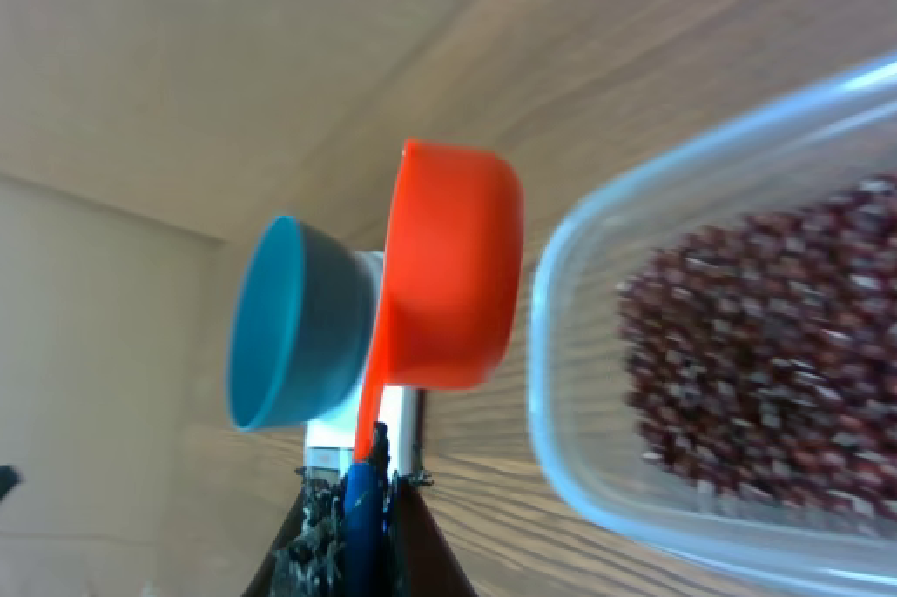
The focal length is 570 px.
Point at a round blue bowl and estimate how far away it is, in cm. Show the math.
Pixel: (307, 295)
Edge pixels: (284, 425), (320, 232)
Size in pixels = √((320 - 284)² + (425 - 232)²) = 196 px
Real size ≈ 13.7 cm
Depth = focal length × real size / size in pixels = 570 × 13.7 / 196 = 39.8 cm
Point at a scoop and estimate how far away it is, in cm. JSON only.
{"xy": [455, 225], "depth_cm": 12.0}
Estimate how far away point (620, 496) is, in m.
0.180
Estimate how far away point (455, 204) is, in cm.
12.1
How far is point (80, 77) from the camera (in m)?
0.677
